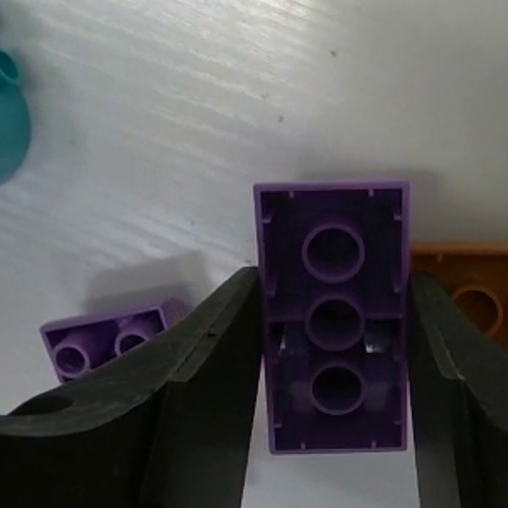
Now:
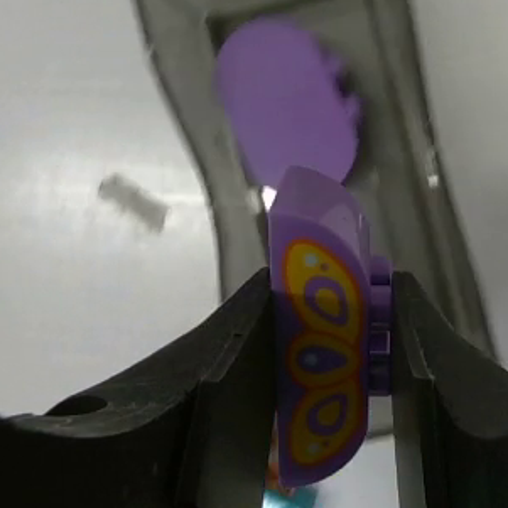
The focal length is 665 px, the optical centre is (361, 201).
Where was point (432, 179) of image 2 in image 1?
out of view
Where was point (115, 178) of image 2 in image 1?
out of view
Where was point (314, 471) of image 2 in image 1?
moved
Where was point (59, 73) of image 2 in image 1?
out of view
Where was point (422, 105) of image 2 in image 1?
out of view
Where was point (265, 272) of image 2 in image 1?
on the gripper
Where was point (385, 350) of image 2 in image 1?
on the gripper
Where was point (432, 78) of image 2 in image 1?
out of view
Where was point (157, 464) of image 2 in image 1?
on the gripper
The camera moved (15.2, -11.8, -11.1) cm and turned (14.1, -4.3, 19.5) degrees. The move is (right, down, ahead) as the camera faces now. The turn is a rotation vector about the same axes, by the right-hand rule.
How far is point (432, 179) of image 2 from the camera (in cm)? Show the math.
Same point in image 1: out of view, so can't triangulate
Depth by eye ≈ 25.7 cm
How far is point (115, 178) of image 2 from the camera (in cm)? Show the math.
Same point in image 1: out of view, so can't triangulate
Depth by eye ≈ 26.4 cm
